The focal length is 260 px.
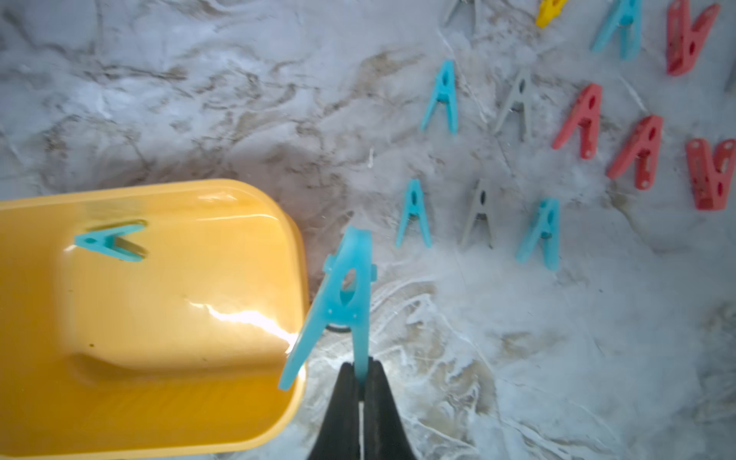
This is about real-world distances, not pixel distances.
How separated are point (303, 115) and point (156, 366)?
24.8 centimetres

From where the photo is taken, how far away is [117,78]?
235 mm

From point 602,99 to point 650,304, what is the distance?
0.169 metres

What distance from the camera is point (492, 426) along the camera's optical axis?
226mm

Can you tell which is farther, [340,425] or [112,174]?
[112,174]

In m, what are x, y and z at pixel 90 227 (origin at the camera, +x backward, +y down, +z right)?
(-0.230, -0.001, -0.243)

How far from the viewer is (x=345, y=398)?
0.075 meters

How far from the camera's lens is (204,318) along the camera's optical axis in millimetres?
231

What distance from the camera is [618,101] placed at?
22.1 cm

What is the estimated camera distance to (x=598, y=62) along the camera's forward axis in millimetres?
221

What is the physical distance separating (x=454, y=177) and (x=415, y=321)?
123mm

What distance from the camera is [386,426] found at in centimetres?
6.4

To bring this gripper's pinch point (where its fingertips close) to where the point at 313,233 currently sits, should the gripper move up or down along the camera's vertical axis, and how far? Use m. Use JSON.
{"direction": "up", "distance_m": 0.047}

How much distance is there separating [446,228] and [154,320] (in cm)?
27.2

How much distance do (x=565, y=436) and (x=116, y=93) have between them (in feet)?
1.614

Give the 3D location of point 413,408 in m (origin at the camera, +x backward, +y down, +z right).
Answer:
(-0.228, 0.148, 0.045)

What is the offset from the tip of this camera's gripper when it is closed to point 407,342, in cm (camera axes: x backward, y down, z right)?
(-13.3, 4.3, 3.9)

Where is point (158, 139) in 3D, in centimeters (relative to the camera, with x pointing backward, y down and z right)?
(-23.4, -7.6, -18.5)

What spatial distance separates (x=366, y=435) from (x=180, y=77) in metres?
0.294

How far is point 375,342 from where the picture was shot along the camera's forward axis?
0.229 metres

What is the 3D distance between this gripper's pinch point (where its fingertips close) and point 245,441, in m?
0.135

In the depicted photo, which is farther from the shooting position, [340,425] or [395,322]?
[395,322]

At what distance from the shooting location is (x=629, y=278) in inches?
8.74

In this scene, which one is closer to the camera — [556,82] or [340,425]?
[340,425]

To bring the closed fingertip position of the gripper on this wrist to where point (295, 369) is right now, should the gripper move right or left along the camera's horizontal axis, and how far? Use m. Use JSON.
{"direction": "left", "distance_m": 0.024}
